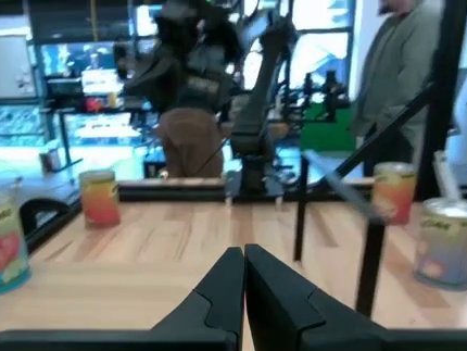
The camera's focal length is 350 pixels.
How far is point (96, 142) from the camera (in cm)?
405.2
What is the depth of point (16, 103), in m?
4.002
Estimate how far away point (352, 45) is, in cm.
386.8
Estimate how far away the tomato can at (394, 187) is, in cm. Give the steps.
Real size ≈ 10.9 cm
Edges: (394, 162), (394, 224)
Size in pixels = 224 − 162 = 62 px
Distance = focal length × real size / size in pixels = 350 × 10.9 / 62 = 61.5 cm
